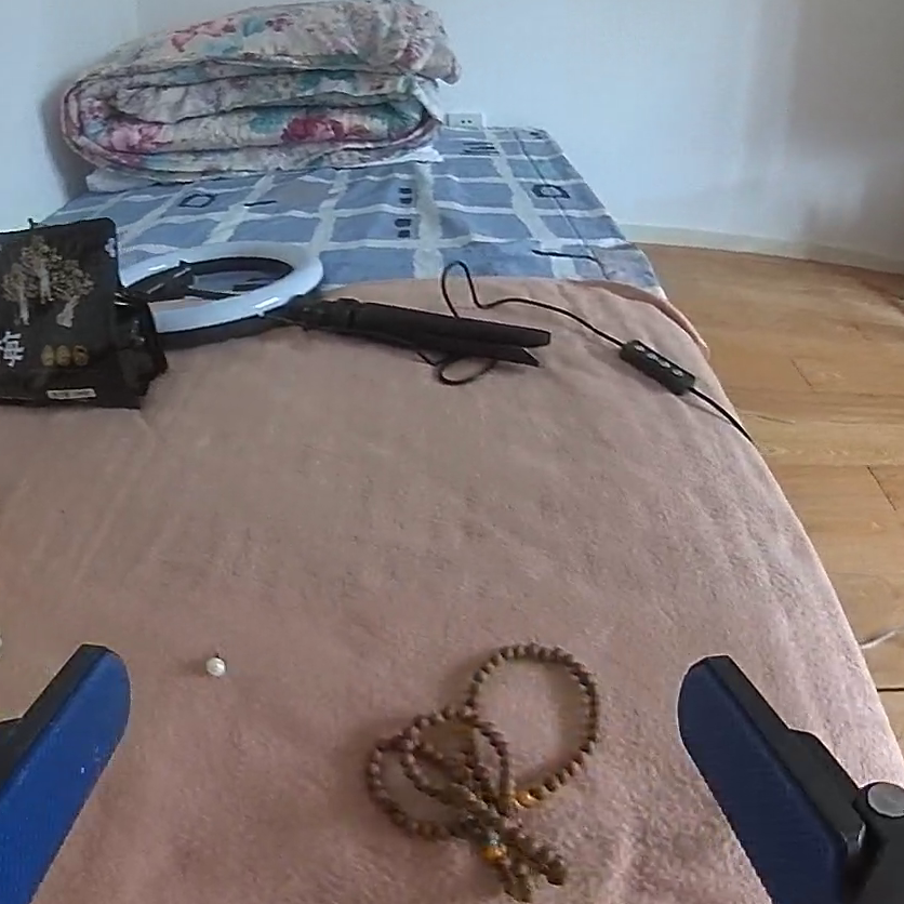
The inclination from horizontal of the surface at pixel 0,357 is 70 deg.
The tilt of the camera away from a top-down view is 53 deg.
